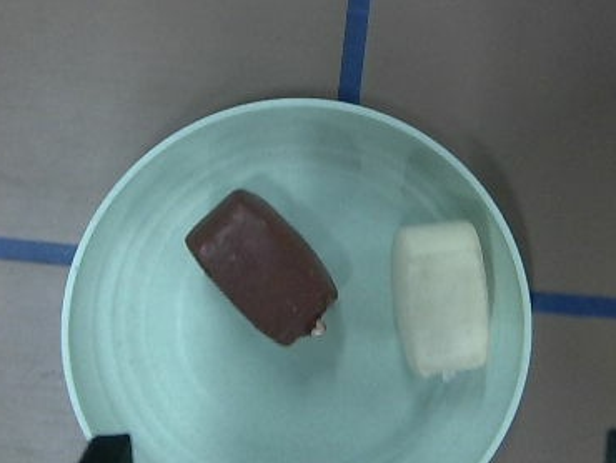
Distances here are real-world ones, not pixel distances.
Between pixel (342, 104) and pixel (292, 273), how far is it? ~0.072 metres
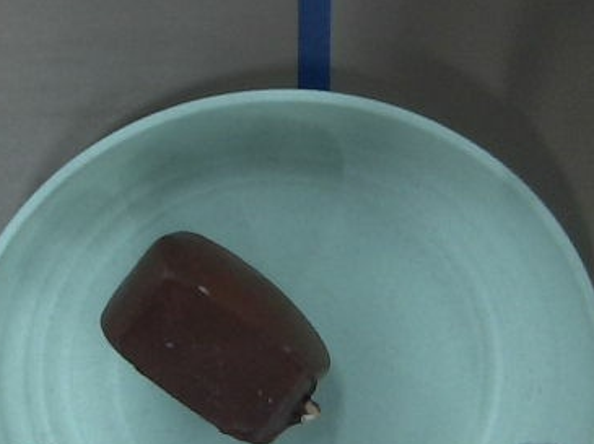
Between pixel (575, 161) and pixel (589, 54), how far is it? ~0.033 metres
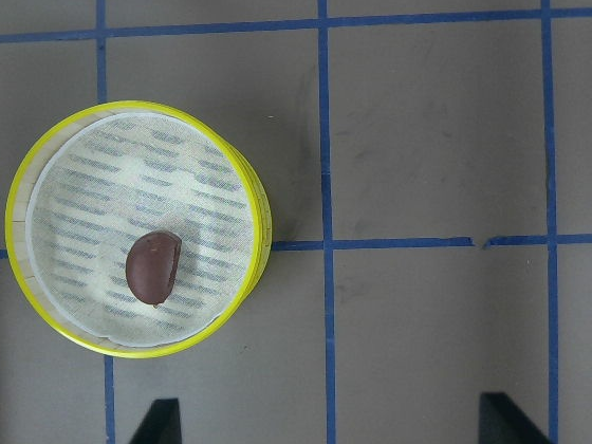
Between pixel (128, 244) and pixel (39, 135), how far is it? ~0.194 metres
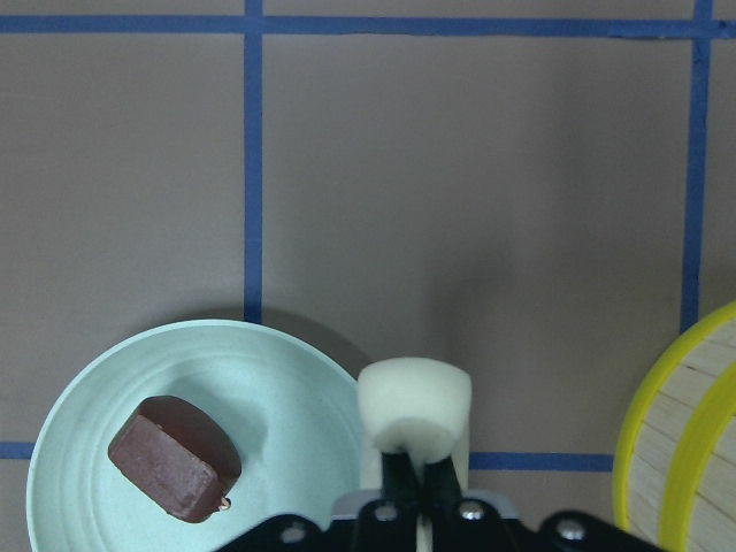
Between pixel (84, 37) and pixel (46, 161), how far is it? ~0.072 metres
